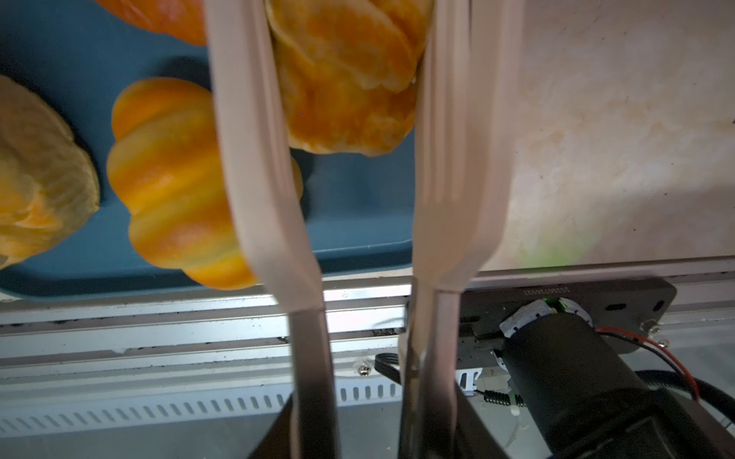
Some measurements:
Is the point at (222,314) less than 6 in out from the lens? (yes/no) No
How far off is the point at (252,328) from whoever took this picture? 7.3 in
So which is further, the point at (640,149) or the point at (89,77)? The point at (640,149)
